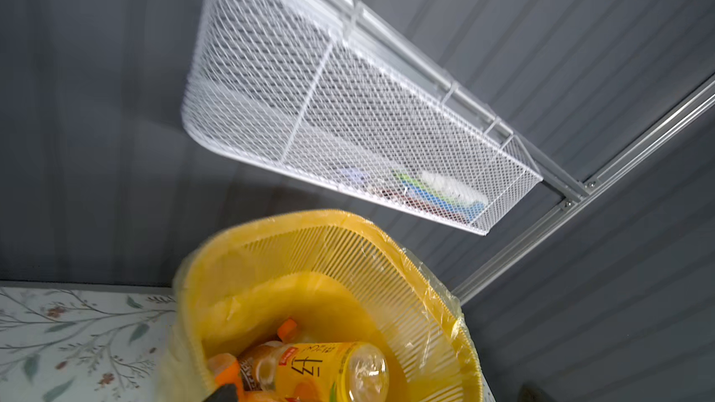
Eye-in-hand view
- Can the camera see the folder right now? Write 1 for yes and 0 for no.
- 0
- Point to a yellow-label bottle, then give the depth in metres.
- x=330, y=380, 0.294 meters
